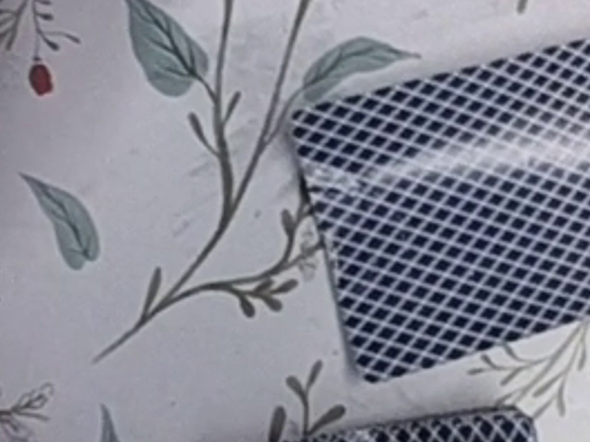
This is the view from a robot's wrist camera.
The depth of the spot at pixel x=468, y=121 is 16.3 centimetres.
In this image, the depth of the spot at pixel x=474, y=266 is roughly 15.9 centimetres.
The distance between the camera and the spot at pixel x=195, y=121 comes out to 16.8 centimetres.
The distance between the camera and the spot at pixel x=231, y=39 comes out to 17.0 centimetres.
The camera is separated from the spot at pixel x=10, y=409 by 16.3 centimetres.
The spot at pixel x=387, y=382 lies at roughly 15.9 centimetres from the camera.
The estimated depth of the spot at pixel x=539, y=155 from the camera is 16.2 centimetres.
